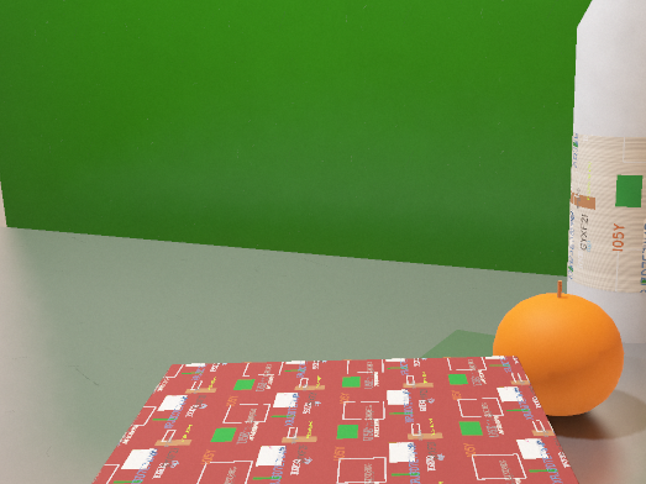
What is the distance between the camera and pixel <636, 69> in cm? 51.8 cm
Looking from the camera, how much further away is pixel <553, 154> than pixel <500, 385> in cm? 48.2 cm
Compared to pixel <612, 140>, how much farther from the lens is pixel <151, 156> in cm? 56.2 cm
